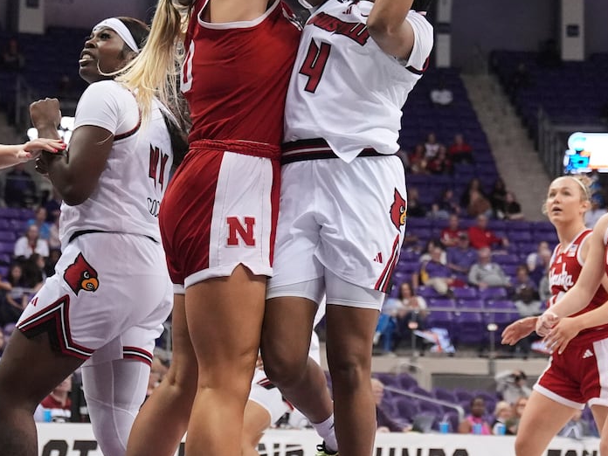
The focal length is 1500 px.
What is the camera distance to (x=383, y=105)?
16.6ft

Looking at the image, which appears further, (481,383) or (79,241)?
(481,383)

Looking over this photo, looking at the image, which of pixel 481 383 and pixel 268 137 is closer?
pixel 268 137

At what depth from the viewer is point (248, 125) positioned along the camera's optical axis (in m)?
4.94

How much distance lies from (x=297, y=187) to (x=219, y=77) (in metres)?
0.45

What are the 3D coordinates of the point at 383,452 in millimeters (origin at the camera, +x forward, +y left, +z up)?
(14915, -782, -2217)

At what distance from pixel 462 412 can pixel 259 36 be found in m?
14.4

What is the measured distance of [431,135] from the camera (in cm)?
3103

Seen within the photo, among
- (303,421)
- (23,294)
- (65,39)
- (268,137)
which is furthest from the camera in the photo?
(65,39)

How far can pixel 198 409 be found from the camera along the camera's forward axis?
4753 millimetres

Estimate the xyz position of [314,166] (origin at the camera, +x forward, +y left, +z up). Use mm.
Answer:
(4922, -36, 202)

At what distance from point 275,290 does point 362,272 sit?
0.29 meters

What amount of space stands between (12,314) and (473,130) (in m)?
16.3

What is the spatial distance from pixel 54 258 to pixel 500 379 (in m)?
6.26

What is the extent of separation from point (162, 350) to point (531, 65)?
63.1 feet

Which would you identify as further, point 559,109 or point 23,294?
point 559,109

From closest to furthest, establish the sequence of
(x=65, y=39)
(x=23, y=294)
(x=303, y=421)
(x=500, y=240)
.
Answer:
(x=303, y=421) → (x=23, y=294) → (x=500, y=240) → (x=65, y=39)

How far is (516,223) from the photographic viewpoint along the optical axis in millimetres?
27581

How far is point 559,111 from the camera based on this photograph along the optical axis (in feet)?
107

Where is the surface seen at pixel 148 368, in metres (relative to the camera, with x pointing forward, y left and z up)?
(5.76, 0.59, -0.54)

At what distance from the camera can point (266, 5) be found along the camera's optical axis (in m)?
5.00

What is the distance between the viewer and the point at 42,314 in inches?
210

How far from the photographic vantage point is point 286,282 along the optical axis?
4854 millimetres
